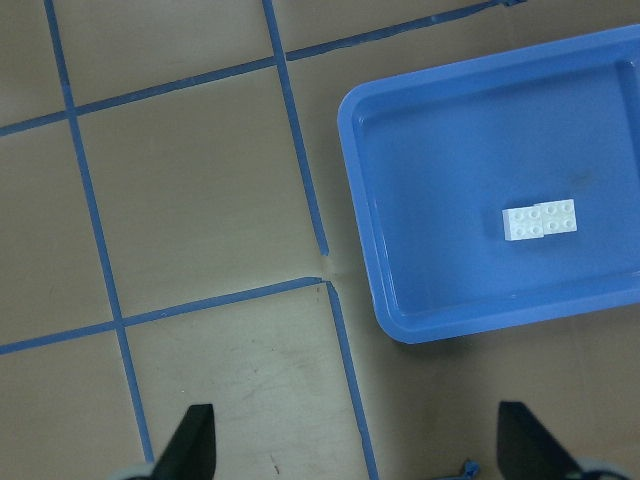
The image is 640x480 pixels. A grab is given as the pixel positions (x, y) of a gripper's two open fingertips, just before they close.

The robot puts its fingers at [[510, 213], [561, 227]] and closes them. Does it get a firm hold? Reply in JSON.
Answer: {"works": false, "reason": "too_narrow"}

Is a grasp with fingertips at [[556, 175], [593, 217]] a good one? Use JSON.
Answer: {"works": false, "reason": "slips"}

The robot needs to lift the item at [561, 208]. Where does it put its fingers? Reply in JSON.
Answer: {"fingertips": [[531, 194], [539, 246]]}

